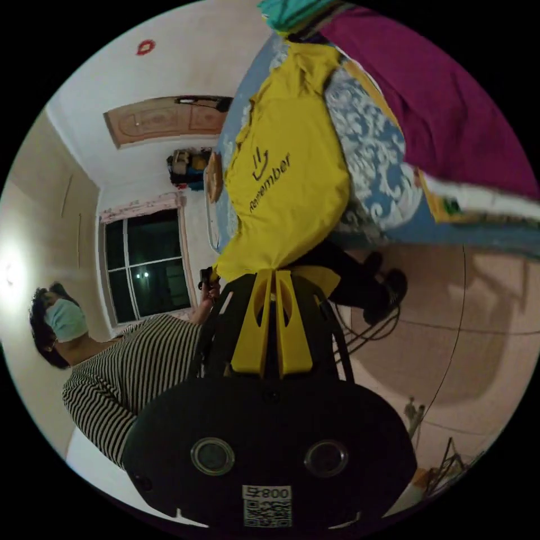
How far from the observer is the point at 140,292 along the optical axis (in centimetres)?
337.4

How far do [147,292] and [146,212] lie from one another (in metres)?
2.066

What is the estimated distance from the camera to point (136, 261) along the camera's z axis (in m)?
3.251

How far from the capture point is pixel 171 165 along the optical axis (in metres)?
2.487

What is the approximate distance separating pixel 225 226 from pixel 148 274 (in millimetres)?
3660

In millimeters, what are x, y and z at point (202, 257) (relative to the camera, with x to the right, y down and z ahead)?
(-1700, -473, 3687)

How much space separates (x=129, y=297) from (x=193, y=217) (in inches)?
109.95

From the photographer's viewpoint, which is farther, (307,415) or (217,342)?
(217,342)

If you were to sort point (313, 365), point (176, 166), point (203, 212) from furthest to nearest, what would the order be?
1. point (203, 212)
2. point (176, 166)
3. point (313, 365)

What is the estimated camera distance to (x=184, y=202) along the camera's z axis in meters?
3.357

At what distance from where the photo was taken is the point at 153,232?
335.7 cm

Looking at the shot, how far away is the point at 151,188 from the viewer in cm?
296.0

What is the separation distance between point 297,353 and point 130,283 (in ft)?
16.133

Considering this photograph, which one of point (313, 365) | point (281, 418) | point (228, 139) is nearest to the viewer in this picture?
point (281, 418)

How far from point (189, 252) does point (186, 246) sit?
7.48 inches

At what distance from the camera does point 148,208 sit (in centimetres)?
296.1

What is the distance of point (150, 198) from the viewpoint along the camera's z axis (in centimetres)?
292.0

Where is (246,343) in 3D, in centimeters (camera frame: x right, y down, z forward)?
(-1.1, 3.0, 6.7)

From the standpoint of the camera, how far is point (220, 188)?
1.142m

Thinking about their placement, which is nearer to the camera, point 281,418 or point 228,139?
point 281,418

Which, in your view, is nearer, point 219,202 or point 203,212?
point 219,202

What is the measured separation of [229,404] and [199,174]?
3.990 meters

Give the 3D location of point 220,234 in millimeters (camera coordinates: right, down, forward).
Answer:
(-496, -402, 1454)
